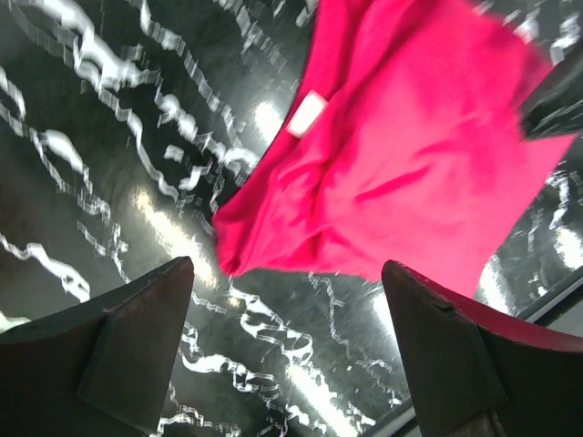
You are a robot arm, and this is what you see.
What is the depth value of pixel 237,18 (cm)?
22.1 cm or so.

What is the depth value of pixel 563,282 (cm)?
37.8 cm or so.

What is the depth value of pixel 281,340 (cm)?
30.0 cm or so.

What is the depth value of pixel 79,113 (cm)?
21.2 cm or so.

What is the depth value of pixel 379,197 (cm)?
25.7 cm or so.

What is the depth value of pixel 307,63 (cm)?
24.0 cm or so.

